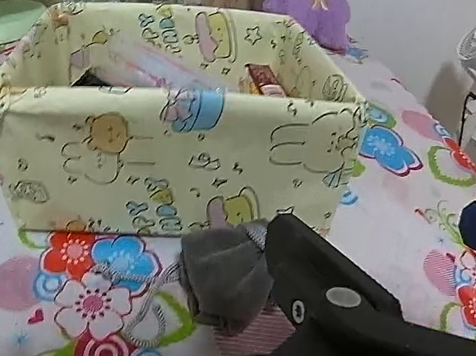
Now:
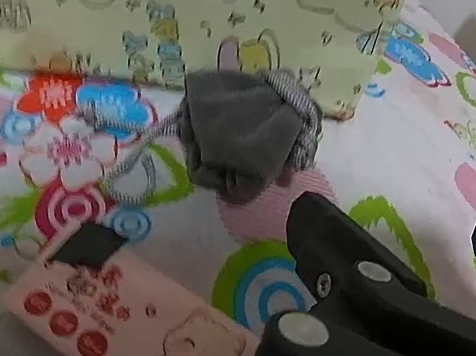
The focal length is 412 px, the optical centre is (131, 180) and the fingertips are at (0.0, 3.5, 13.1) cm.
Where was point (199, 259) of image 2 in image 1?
out of view
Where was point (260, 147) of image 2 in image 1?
[243, 299]
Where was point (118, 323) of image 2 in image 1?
out of view
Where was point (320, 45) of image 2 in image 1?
[293, 188]
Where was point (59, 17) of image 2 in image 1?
[71, 193]
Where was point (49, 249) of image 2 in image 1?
out of view
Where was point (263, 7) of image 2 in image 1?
[241, 169]
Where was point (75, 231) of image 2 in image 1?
out of view
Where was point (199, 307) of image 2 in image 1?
out of view
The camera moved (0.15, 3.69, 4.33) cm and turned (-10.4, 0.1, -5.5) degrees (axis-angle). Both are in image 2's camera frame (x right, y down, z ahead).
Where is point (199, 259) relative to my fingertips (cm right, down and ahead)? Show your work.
Match in image 1: out of view, so can't triangulate
Depth by eye ≈ 14.3 cm
Right of the camera = (x - centre x) × depth / focal length = (199 - 131) × 14.3 / 412 = 2.4 cm
Down from the camera = (y - centre y) × depth / focal length = (259 - 180) × 14.3 / 412 = 2.7 cm
From the fingertips = (right, down, depth) - fingertips = (2.4, 2.7, 14.3) - (0.0, 3.5, 13.1) = (2.4, -0.8, 1.2) cm
If I closed now, would that point be between the fingertips? maybe
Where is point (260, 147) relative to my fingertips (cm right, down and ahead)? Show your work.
Match in image 1: (243, 299)
Lens distortion: too large to triangulate
Depth by eye ≈ 14.4 cm
Right of the camera ≈ 4.7 cm
Down from the camera ≈ -1.2 cm
From the fingertips = (right, down, depth) - fingertips = (4.7, -1.2, 14.4) - (0.0, 3.5, 13.1) = (4.7, -4.7, 1.3) cm
If I closed now, would that point be between the fingertips? no
